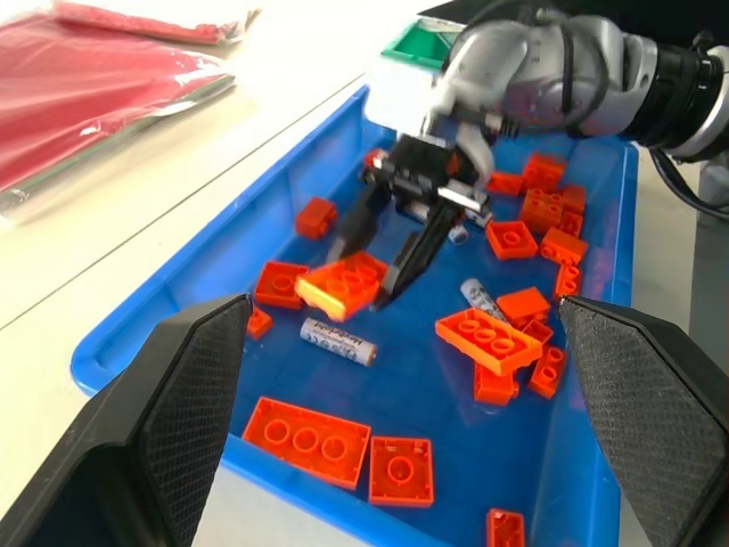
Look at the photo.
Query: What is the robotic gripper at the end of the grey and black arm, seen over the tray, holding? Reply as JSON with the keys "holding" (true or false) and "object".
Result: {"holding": true, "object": "orange-red toy brick"}
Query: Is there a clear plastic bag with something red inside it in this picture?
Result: Yes, a clear plastic bag with red contents is lying on the pale table at the upper left.
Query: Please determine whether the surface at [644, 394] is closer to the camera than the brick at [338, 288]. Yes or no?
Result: yes
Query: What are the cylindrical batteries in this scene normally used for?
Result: They are normally used to power small electronic devices such as remote controls, torches and toys.
